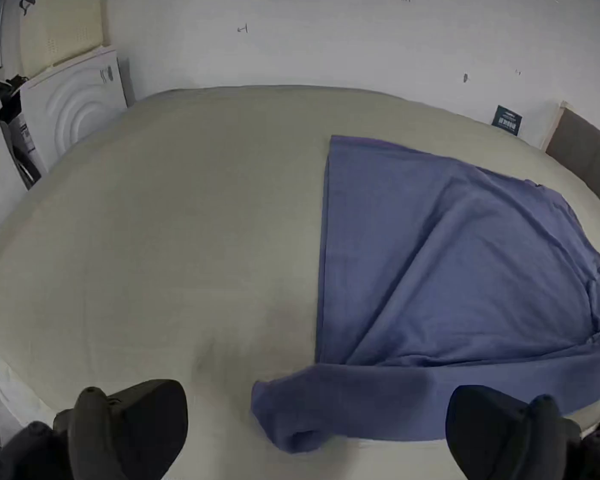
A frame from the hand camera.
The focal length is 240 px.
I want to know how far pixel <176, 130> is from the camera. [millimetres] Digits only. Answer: 495
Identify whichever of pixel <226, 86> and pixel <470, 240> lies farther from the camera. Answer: pixel <226, 86>
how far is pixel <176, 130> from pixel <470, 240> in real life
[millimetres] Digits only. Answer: 611
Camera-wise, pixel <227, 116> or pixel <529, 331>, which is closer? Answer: pixel <529, 331>
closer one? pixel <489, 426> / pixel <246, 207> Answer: pixel <489, 426>
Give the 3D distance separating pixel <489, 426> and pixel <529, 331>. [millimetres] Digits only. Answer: 220
